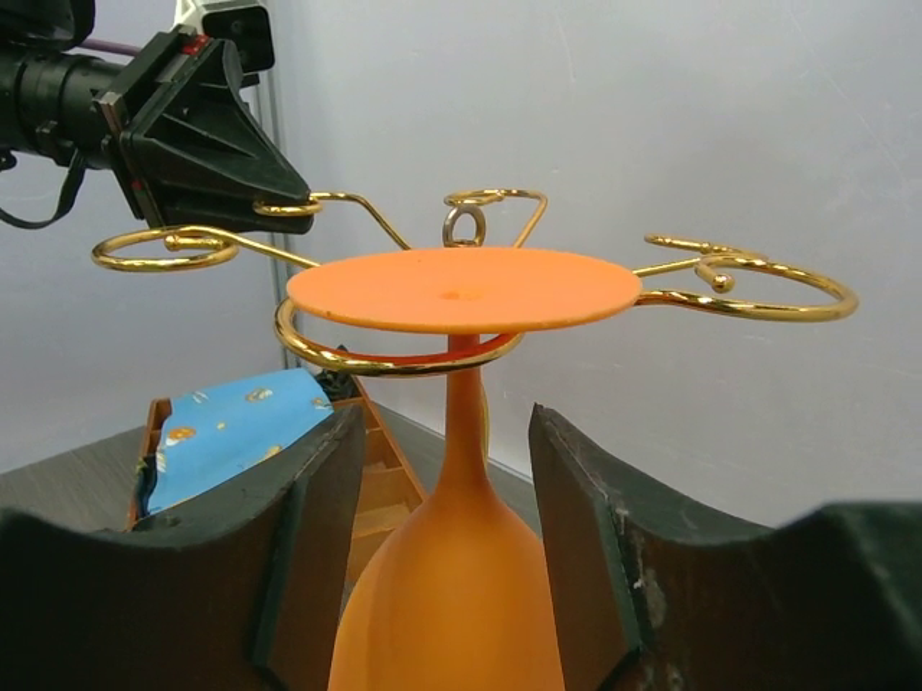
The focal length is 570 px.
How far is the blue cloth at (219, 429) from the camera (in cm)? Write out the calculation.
Actual span ≈ 19.4 cm
Endpoints: (157, 461), (316, 381)
Apparent span = √((316 − 157)² + (461 − 381)²) = 178 px
Distance from the camera = focal length × actual span ÷ apparent span = 570 × 19.4 ÷ 178 = 62.1 cm
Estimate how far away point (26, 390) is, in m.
0.686
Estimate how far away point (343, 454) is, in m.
0.124
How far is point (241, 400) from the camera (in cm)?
66.9
